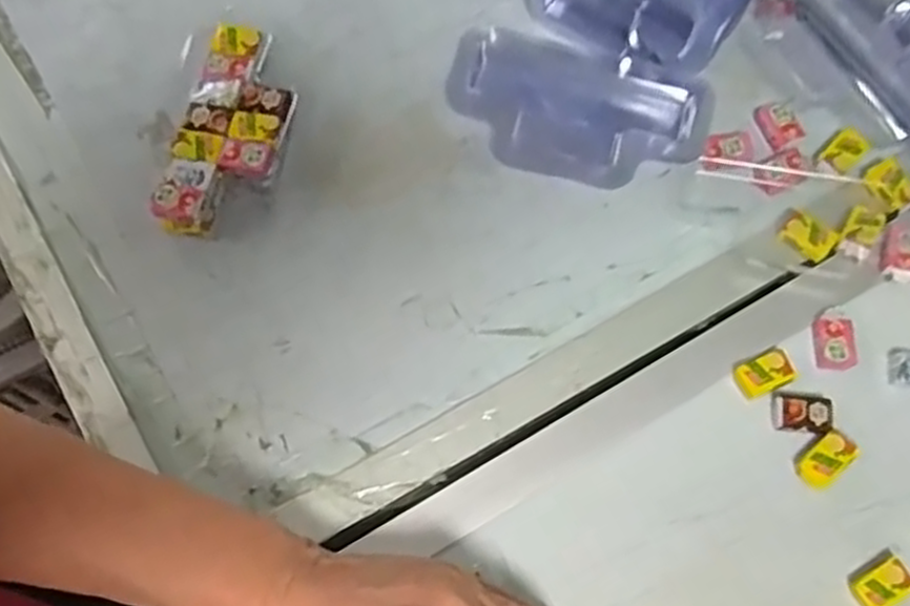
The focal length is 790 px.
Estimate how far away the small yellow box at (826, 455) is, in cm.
37.4
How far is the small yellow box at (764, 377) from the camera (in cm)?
38.6
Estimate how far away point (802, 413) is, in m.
0.377
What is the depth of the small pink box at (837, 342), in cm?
39.0
